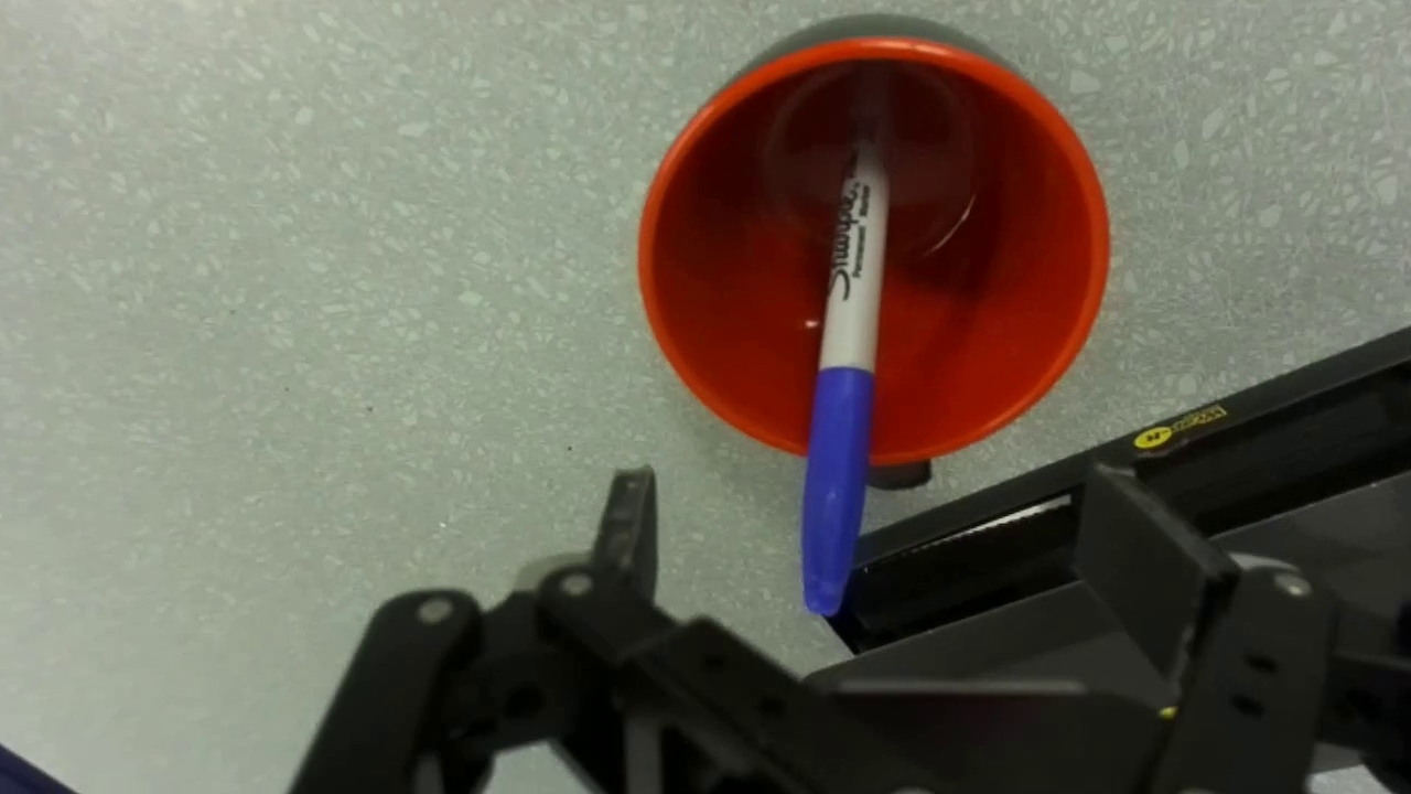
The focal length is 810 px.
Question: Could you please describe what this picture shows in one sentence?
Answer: A blue-capped Sharpie marker stands in a cup with a red interior on a speckled grey surface, next to a black object with a yellow logo, with dark gripper fingers in the foreground.

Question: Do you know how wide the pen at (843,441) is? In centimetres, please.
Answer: 1.2 centimetres

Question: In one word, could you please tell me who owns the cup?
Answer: Unknown

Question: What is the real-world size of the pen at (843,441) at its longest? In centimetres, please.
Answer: 10.6 centimetres

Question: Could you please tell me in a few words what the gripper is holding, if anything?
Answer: Nothing; its fingers are open.

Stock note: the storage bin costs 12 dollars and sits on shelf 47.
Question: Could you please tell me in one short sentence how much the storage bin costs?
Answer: The storage bin costs 12 dollars.

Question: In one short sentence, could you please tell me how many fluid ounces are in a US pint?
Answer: There are 16 US fluid ounces in a US pint.

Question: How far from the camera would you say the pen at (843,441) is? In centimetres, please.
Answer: 16.8 centimetres

